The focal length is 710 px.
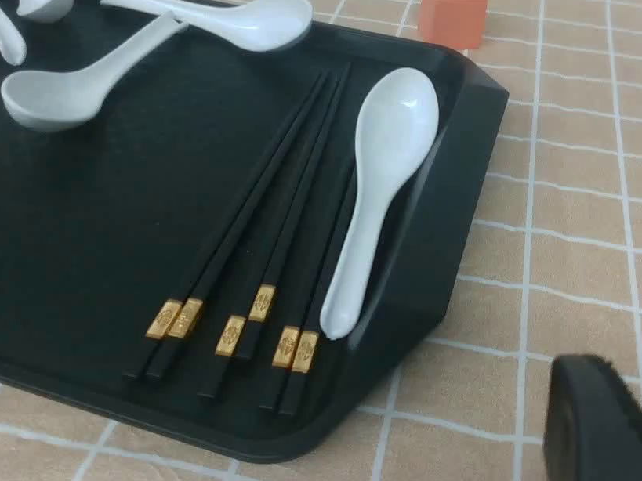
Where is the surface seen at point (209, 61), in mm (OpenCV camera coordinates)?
(-69, -111, 441)

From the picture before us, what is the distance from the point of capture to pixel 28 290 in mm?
306

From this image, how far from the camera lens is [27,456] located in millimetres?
254

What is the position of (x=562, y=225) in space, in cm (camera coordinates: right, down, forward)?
(12.0, -0.8, 35.2)

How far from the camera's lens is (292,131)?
0.39 metres

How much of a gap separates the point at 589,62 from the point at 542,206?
0.16 metres

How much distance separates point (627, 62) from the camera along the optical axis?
18.47 inches

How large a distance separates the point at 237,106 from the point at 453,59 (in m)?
0.14

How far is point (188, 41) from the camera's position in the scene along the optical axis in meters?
0.46

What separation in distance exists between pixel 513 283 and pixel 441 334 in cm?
4.8

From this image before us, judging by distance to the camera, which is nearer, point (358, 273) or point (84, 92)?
point (358, 273)

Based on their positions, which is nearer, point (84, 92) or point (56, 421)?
point (56, 421)

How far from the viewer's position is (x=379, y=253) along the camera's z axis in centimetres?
32.1

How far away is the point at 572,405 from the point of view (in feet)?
0.33

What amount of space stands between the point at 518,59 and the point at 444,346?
0.25 meters

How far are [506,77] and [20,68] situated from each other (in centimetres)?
29.7

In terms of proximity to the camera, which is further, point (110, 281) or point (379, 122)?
point (379, 122)

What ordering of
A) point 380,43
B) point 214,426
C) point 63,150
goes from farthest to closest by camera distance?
point 380,43 > point 63,150 > point 214,426

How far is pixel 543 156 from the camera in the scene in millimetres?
391

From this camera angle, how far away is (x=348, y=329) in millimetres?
289

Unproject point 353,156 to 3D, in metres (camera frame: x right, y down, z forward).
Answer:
(0.018, -0.045, 0.379)

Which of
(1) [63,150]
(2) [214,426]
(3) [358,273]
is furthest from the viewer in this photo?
(1) [63,150]

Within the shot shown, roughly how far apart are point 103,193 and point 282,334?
0.414 ft
